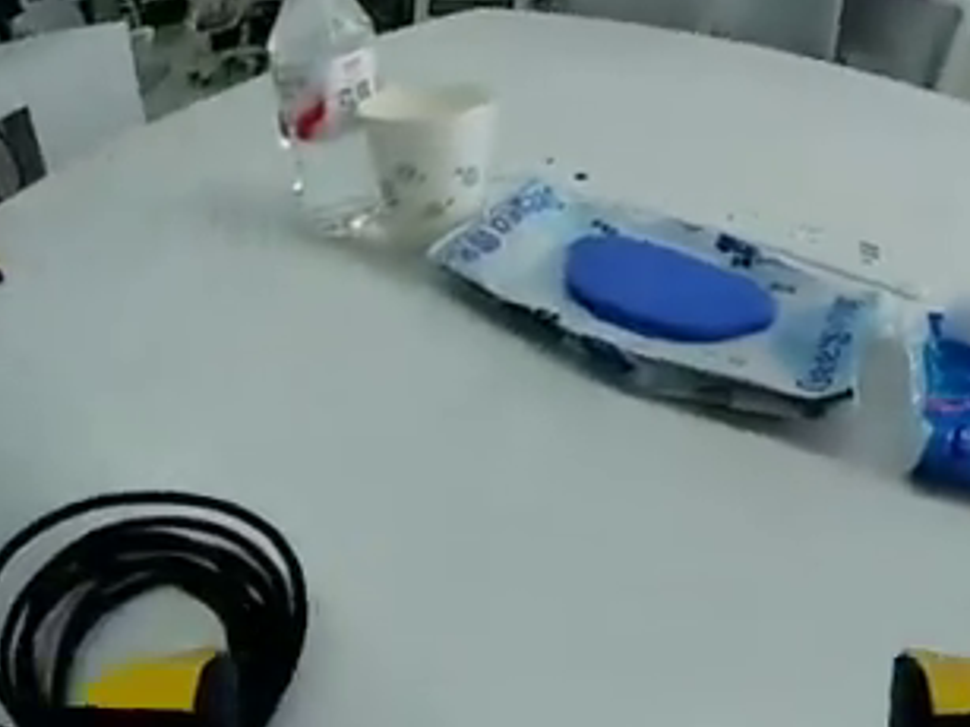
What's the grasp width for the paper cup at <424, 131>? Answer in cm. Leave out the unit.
6.2
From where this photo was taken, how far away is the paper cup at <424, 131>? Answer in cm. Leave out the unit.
33.0
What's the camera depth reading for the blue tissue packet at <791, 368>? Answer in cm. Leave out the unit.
27.8
